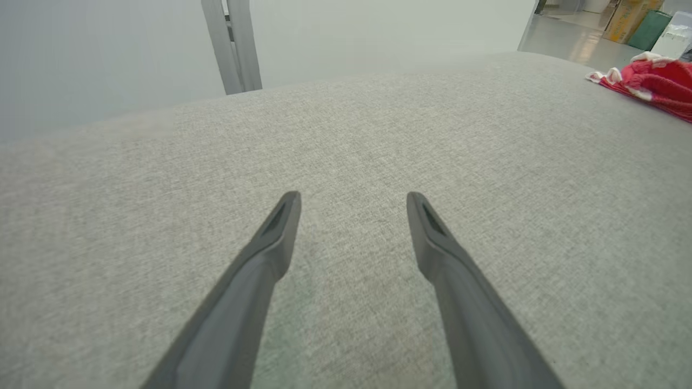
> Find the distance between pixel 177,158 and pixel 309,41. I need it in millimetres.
479
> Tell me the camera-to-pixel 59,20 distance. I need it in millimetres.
346
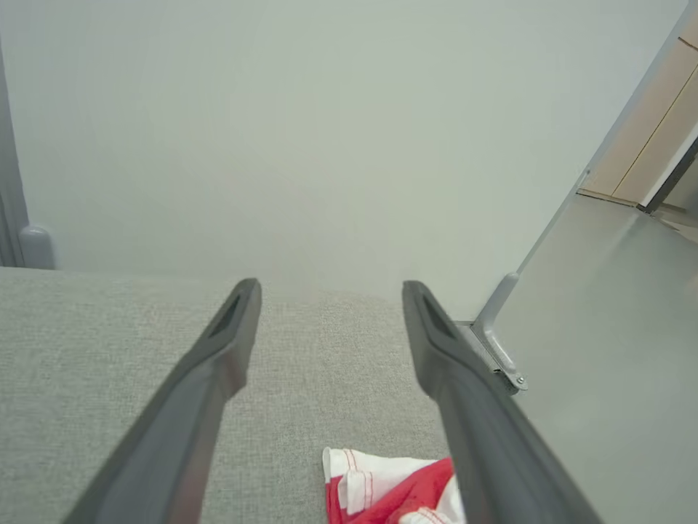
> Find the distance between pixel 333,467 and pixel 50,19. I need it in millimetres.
540
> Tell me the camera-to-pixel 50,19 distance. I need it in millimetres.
365
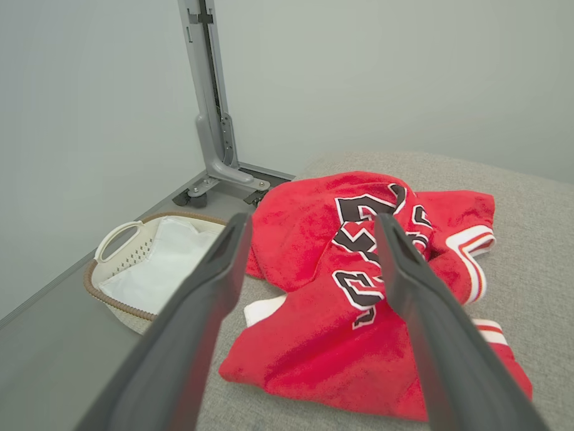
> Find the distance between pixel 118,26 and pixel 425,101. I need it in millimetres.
643
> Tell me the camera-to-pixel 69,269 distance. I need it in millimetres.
659
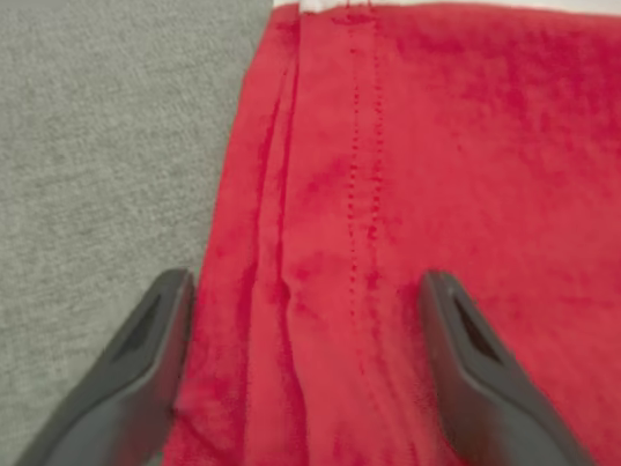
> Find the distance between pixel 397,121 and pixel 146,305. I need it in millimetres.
68
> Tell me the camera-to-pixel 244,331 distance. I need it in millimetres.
96
